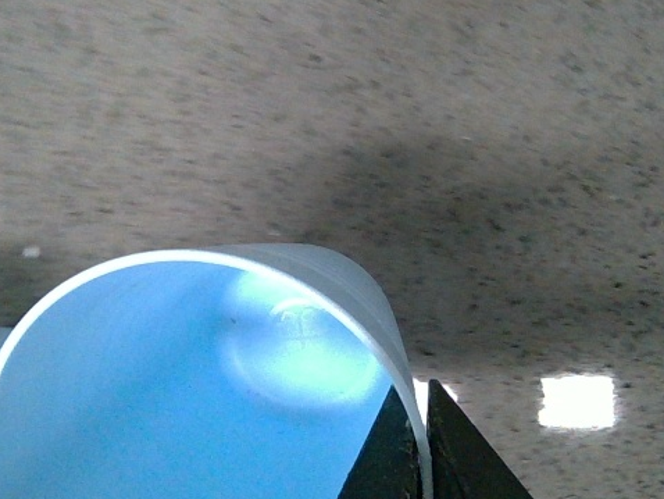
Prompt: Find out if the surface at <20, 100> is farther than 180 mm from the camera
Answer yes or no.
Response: Yes.

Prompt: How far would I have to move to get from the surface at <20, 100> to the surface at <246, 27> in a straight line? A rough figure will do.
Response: 99 mm.

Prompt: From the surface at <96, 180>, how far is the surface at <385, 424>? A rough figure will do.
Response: 177 mm.

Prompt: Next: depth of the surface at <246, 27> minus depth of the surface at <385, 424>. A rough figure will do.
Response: 120 mm.

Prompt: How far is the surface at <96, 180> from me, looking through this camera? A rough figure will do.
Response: 220 mm.

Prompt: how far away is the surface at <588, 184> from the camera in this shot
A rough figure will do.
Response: 176 mm.

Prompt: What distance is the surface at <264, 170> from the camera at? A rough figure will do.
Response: 203 mm.

